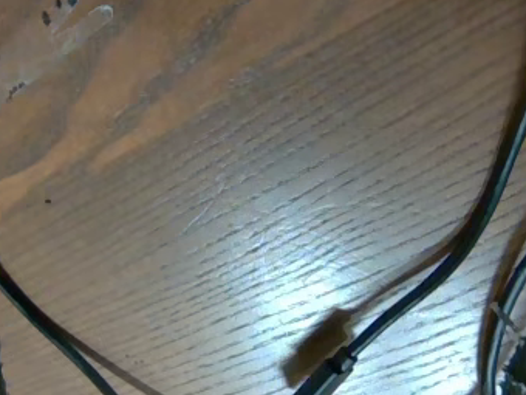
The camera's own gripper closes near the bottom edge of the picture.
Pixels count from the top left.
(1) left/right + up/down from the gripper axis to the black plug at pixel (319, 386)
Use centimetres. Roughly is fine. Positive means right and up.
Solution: [3, -6]
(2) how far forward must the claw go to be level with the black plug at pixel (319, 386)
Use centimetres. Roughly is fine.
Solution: 7
